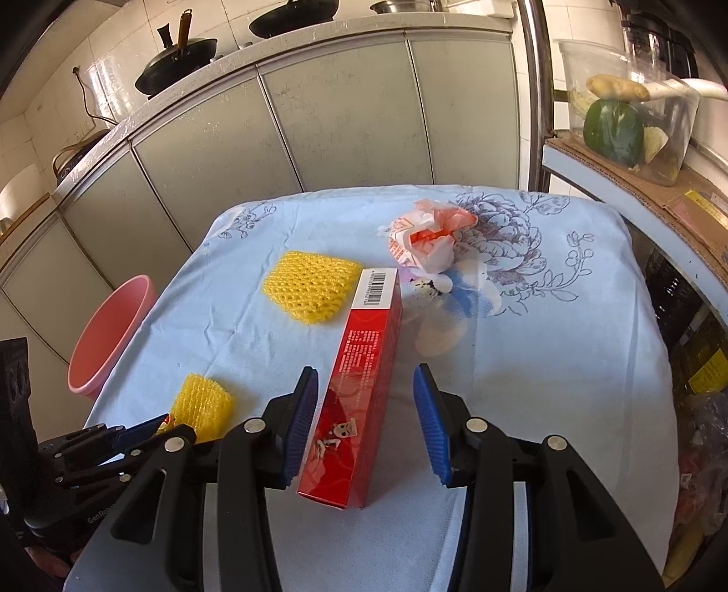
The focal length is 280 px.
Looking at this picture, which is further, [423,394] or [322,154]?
[322,154]

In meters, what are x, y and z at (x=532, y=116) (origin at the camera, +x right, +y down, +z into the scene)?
(0.253, -0.277, 0.299)

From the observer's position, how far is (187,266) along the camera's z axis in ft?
1.02

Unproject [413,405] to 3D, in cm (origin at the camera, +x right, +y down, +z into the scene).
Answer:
(2.9, 6.2, 15.6)

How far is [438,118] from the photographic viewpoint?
691 millimetres

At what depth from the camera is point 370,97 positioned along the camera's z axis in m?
0.61

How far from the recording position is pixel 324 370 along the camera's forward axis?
0.18 metres

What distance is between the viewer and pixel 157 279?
0.77 meters

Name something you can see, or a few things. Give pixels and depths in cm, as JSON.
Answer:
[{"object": "crumpled red-and-white wrapper", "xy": [426, 242], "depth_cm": 19.6}, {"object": "metal shelf rack", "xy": [537, 91], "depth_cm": 26.1}, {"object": "red carton", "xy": [364, 364], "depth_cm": 13.5}]

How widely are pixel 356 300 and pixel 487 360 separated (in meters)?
0.09

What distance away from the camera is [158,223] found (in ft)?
2.15

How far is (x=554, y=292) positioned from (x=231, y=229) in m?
0.37

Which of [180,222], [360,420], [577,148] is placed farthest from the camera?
[180,222]

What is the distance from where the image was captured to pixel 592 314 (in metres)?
0.15

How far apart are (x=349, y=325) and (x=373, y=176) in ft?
2.41

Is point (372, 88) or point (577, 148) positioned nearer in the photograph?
point (577, 148)

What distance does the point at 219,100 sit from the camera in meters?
0.50

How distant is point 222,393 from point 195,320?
118 mm
